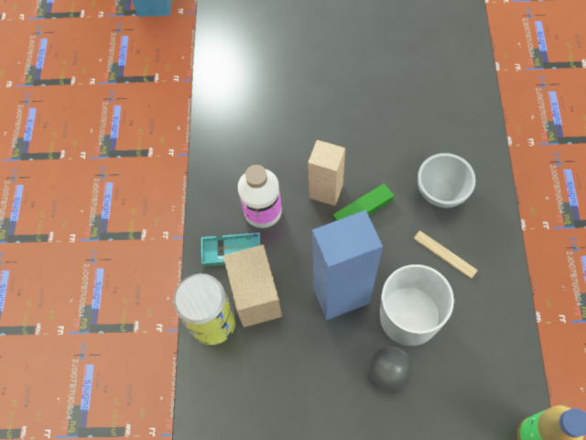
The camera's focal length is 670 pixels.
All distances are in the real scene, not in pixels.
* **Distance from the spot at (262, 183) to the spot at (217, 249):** 145 millimeters
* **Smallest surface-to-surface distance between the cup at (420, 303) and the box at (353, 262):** 13 millimeters
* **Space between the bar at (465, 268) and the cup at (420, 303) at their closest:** 58 millimeters
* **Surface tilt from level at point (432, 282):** 88°
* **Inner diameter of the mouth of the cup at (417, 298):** 87 millimeters
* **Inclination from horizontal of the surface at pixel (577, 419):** 0°
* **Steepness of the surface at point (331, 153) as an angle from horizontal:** 0°
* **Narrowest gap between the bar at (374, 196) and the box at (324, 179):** 15 millimeters
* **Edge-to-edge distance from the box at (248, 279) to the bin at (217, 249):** 8 millimeters
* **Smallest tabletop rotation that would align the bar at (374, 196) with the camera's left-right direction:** 33°
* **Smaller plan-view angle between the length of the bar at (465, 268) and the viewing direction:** 46°
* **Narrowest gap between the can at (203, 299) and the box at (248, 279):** 8 millimeters
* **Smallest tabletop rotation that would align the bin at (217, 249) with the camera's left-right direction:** 4°
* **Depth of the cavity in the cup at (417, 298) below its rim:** 82 millimeters
